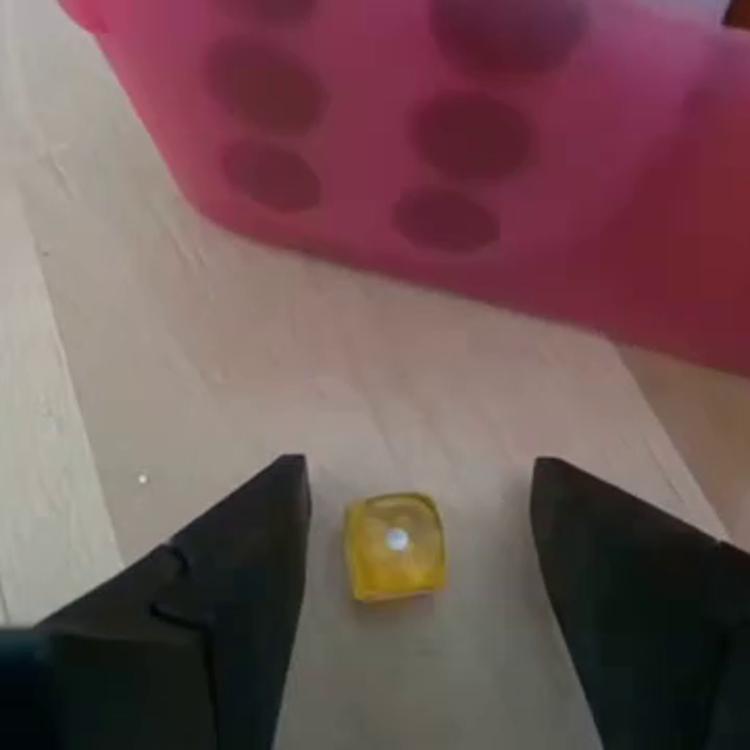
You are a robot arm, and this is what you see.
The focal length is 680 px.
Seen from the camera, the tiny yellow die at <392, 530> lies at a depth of 104 millimeters.
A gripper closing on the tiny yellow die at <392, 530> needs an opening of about 15 millimeters.
